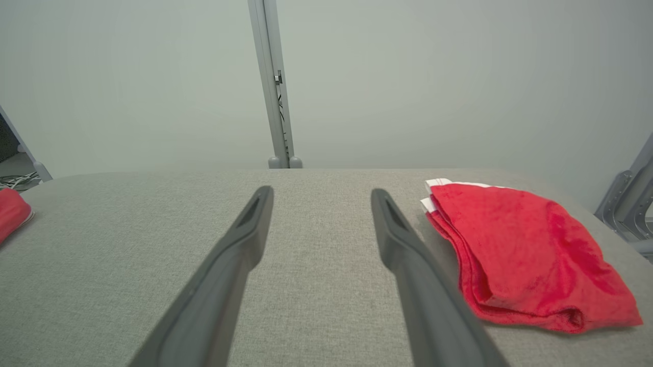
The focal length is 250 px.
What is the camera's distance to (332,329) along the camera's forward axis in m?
0.212

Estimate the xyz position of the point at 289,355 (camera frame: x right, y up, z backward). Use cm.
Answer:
(-2.8, -14.2, -19.8)

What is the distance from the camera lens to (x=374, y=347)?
0.652ft

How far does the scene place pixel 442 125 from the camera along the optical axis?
0.674m

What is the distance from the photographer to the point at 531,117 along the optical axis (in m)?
0.633

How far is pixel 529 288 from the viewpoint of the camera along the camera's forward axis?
199mm

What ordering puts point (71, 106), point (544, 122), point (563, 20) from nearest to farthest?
point (563, 20) < point (544, 122) < point (71, 106)

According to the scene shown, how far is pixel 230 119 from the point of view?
28.82 inches

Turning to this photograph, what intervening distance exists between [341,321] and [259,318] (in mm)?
73

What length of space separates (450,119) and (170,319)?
74.0 cm

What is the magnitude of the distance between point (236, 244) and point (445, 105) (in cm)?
70.0

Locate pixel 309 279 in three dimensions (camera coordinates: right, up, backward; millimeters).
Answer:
(-14, -101, -252)

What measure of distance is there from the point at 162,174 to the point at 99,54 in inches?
18.91

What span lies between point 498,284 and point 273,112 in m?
0.650

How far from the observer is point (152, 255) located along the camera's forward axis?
291mm

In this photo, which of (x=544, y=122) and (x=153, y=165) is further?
(x=153, y=165)

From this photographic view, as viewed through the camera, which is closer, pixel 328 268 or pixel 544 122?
pixel 328 268

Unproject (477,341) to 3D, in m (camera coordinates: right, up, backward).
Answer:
(0.034, -0.036, -0.054)

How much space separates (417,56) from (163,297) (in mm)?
665

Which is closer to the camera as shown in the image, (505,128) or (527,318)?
(527,318)

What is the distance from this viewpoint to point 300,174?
17.95 inches

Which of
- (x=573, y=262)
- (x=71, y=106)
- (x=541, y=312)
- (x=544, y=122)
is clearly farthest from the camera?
(x=71, y=106)

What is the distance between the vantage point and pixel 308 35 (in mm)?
594
